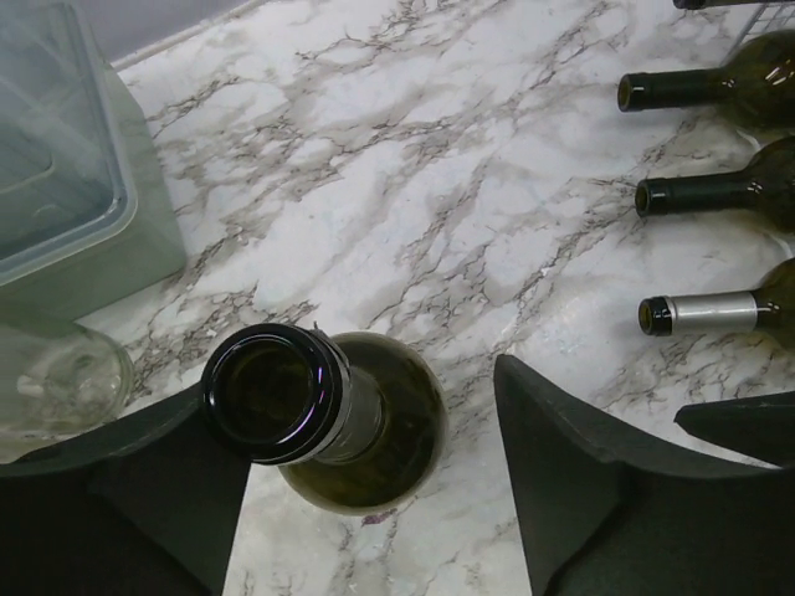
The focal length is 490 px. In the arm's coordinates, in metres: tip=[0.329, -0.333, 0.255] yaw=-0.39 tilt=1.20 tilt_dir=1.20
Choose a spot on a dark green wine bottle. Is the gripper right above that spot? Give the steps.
Dark green wine bottle: pixel (763, 309)
Spot straight below the gripper: (387, 381)
Offset right in the image ≈ 0.242 m
Offset up in the image ≈ 0.069 m
Image right, in the arm's axes = (cos(yaw), sin(yaw)) = (cos(-0.39), sin(-0.39)) = (0.925, -0.380)
Image up, in the arm's axes = (-sin(yaw), cos(yaw)) = (0.380, 0.925)
Move = offset right · image right + offset up · image up = 0.242 · (0.925, -0.380) + 0.069 · (0.380, 0.925) = (0.250, -0.028) m
Goal = tip + move = (0.329, -0.333) + (0.250, -0.028) = (0.579, -0.361) m
Length of the move = √(0.250² + (-0.028)²) = 0.252 m
Lined up (within 0.02 m)? 0.252 ≥ 0.02, so no
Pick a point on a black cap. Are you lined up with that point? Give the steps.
Black cap: pixel (655, 317)
Spot straight below the gripper: (387, 381)
Offset right in the image ≈ 0.171 m
Offset up in the image ≈ 0.067 m
Image right, in the arm's axes = (cos(yaw), sin(yaw)) = (cos(-0.39), sin(-0.39)) = (0.925, -0.380)
Image up, in the arm's axes = (-sin(yaw), cos(yaw)) = (0.380, 0.925)
Move = offset right · image right + offset up · image up = 0.171 · (0.925, -0.380) + 0.067 · (0.380, 0.925) = (0.184, -0.003) m
Goal = tip + move = (0.329, -0.333) + (0.184, -0.003) = (0.513, -0.336) m
Length of the move = √(0.184² + (-0.003)²) = 0.184 m
Lined up (within 0.02 m)? 0.184 ≥ 0.02, so no
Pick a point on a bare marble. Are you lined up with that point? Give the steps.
Bare marble: pixel (413, 170)
Spot straight below the gripper: (387, 381)
Offset right in the image ≈ 0.005 m
Offset up in the image ≈ 0.222 m
Image right, in the arm's axes = (cos(yaw), sin(yaw)) = (cos(-0.39), sin(-0.39)) = (0.925, -0.380)
Image up, in the arm's axes = (-sin(yaw), cos(yaw)) = (0.380, 0.925)
Move = offset right · image right + offset up · image up = 0.005 · (0.925, -0.380) + 0.222 · (0.380, 0.925) = (0.089, 0.203) m
Goal = tip + move = (0.329, -0.333) + (0.089, 0.203) = (0.418, -0.130) m
Length of the move = √(0.089² + 0.203²) = 0.222 m
Lined up (within 0.02 m)? 0.222 ≥ 0.02, so no
